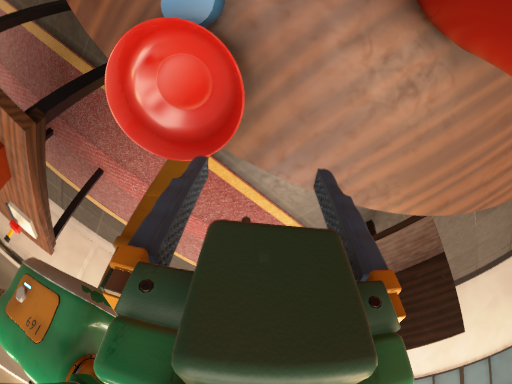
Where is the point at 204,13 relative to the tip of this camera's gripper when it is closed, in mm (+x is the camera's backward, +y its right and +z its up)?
(-5, -56, 163)

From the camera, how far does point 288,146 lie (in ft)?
0.981

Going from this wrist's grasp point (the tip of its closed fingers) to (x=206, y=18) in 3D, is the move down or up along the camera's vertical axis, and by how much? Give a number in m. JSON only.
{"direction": "up", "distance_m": 0.159}

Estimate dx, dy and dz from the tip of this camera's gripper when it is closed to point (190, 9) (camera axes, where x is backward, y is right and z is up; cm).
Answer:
(-0.1, -7.1, 16.9)

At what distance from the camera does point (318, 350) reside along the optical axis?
0.026 m

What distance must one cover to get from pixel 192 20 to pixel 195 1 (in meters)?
0.021

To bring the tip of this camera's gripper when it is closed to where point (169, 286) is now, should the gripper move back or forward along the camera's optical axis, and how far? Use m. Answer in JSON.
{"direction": "back", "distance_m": 0.112}

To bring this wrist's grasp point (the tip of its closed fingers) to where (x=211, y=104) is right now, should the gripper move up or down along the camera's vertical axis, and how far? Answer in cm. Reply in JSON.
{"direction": "up", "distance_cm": 9.2}

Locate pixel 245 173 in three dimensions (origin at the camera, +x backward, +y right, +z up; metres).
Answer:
(-1.376, -0.064, 0.113)

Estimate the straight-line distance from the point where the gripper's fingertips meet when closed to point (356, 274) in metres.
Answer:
0.104

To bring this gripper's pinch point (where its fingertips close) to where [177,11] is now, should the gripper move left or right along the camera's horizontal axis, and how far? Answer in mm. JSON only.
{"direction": "left", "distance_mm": 85}

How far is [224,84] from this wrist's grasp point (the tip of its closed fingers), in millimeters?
133

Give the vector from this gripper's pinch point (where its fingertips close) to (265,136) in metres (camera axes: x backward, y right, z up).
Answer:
(-0.125, 0.008, 0.059)

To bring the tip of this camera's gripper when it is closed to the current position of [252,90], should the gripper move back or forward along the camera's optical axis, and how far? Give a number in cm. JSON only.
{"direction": "forward", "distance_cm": 8.3}

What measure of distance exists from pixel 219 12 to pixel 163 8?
0.199ft

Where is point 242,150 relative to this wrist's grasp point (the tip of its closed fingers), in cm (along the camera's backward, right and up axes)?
(-14.6, -2.4, 4.3)

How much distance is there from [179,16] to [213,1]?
4.0cm

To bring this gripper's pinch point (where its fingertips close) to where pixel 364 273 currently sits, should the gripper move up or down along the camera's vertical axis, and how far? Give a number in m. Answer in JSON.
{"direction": "down", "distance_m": 0.048}

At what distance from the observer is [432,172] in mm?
283

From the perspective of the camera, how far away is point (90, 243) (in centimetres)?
227.1
